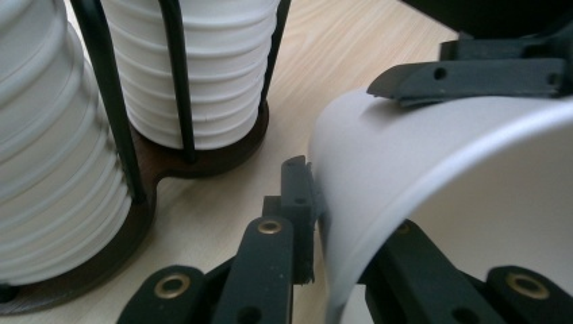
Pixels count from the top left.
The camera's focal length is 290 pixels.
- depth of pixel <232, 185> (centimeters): 19
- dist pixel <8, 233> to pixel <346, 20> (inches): 13
